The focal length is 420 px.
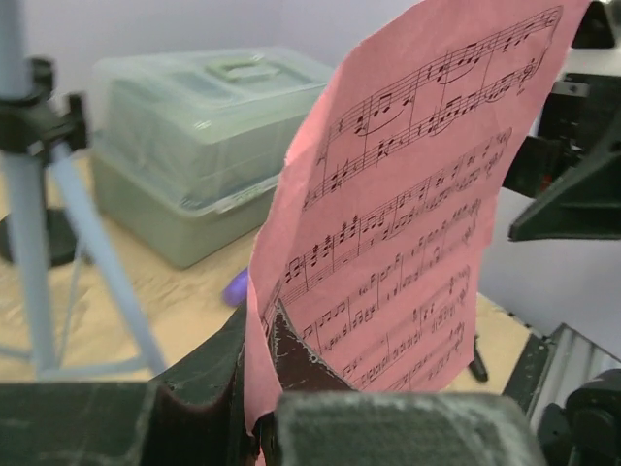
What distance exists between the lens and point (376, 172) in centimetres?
14.7

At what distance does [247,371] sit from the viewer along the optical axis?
84 millimetres

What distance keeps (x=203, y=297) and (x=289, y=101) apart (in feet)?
0.93

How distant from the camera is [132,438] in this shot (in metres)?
0.03

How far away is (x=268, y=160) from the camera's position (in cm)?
56.1

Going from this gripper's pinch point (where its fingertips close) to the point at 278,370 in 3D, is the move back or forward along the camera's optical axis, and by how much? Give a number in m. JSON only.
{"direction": "back", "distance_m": 0.066}

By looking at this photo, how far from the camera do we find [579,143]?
0.32 m

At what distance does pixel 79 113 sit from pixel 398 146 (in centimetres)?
18.9

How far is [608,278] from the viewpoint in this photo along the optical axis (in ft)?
2.11

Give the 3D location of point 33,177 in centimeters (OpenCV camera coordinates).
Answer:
(-16.2, -3.3, 23.3)

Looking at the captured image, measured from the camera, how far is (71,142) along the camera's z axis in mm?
228

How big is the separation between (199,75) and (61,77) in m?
0.23

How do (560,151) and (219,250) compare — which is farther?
(219,250)

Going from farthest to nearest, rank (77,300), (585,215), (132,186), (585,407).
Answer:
(132,186), (77,300), (585,407), (585,215)

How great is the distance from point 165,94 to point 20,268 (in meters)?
0.25

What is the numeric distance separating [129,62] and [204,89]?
10.1 centimetres

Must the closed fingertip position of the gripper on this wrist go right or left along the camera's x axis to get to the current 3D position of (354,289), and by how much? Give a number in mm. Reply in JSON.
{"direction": "right", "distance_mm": 34}

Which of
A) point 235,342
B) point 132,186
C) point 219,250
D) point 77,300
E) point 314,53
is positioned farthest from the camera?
point 314,53

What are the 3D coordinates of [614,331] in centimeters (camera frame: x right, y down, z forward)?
(46.4, 15.1, 66.2)

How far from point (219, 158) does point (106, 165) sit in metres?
0.16

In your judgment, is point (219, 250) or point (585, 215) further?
point (219, 250)

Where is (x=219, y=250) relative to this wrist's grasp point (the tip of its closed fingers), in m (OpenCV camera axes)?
(-0.116, 0.001, 0.451)

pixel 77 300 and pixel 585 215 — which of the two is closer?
pixel 585 215

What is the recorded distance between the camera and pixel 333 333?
0.590ft

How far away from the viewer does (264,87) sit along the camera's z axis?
574mm

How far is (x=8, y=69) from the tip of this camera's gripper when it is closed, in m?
0.18

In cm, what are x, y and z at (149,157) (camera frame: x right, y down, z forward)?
(-18.8, -8.8, 47.7)
